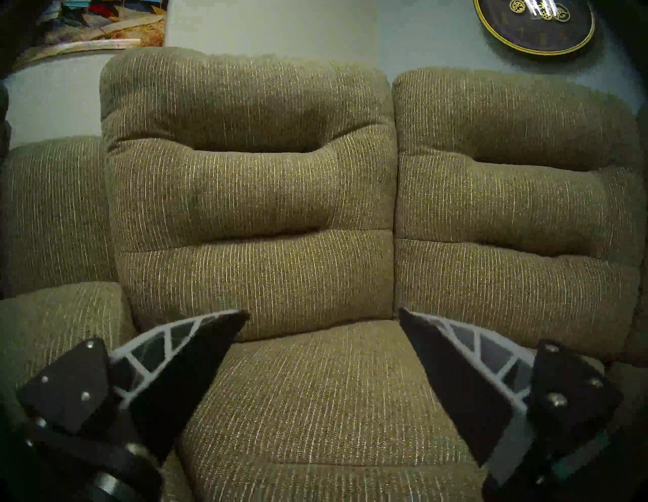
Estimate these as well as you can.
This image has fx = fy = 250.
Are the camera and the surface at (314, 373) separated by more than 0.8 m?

Nope.

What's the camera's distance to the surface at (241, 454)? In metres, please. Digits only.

0.245

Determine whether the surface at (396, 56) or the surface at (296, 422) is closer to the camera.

surface at (296, 422)

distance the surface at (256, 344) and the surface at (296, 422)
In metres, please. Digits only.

0.209

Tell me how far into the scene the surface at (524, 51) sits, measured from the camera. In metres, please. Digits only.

0.703

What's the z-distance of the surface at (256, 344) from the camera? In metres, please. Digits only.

0.474

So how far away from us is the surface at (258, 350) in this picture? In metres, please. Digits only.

0.446

